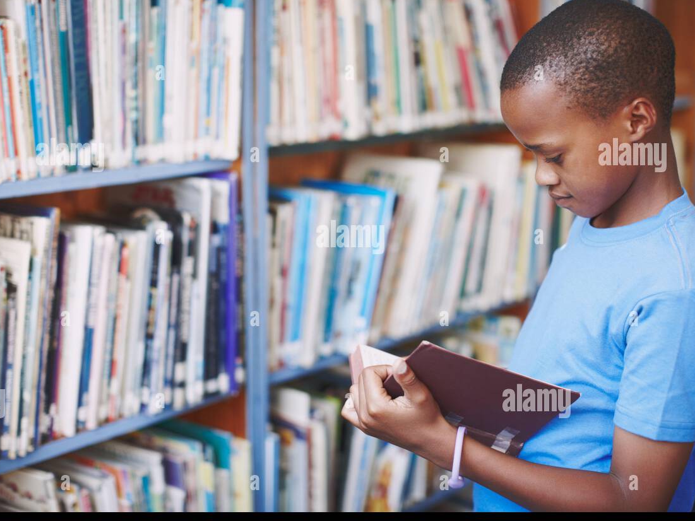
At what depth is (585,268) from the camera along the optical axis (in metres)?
1.04

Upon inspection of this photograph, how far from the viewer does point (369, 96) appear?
1.68m

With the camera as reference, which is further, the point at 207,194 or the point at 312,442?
the point at 312,442

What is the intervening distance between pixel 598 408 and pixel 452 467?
19 cm

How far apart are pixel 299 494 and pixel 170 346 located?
18.6 inches

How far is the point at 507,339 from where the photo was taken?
84.0 inches

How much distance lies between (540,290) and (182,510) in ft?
2.52

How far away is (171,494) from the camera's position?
147cm

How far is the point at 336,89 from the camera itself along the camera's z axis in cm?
162

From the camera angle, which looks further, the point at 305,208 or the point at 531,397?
the point at 305,208

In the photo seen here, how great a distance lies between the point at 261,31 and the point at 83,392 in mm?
685

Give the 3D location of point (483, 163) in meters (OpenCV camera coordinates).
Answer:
(0.34, -0.24, 2.00)

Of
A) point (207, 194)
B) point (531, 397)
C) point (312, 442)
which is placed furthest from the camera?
point (312, 442)

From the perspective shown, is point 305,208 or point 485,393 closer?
point 485,393

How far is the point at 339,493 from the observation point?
1.79m

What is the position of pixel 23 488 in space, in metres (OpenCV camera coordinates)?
(-0.53, 0.37, 1.32)

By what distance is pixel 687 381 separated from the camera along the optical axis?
89 centimetres

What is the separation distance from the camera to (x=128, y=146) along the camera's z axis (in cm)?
132

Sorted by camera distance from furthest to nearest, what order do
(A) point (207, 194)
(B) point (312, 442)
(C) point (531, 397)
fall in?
(B) point (312, 442)
(A) point (207, 194)
(C) point (531, 397)

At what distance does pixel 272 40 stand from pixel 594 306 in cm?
81

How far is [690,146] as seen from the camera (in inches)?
100

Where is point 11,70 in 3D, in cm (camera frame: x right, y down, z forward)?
(-48, -27, 116)

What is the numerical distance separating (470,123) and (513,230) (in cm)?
29
